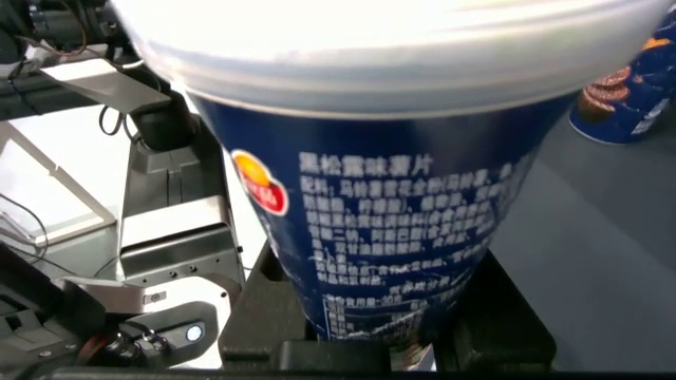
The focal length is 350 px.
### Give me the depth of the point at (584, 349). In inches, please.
8.5 in.

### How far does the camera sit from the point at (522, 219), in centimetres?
28.2 cm.

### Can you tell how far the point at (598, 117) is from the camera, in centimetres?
31.3 cm.

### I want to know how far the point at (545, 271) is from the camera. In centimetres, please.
25.2 cm.

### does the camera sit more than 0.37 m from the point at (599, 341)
No.

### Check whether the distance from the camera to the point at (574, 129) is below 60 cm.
Yes.

